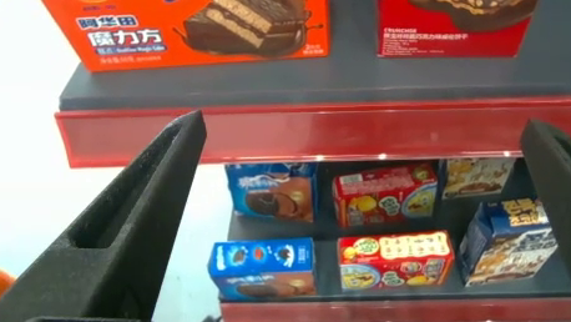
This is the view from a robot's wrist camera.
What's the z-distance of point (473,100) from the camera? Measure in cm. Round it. 24 centimeters
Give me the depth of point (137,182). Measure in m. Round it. 0.10 meters
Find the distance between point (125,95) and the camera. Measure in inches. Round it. 11 inches
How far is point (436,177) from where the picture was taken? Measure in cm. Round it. 55 centimeters
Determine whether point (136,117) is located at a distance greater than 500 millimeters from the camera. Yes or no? No
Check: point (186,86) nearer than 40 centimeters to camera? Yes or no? Yes
